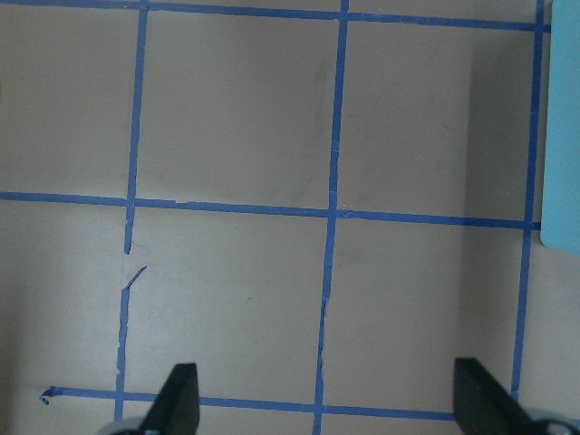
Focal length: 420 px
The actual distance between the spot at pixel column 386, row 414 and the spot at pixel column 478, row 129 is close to 36.8 centimetres.
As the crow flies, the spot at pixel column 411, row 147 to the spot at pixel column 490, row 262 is 17.1 centimetres.
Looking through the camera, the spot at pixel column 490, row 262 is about 51.3 centimetres away.
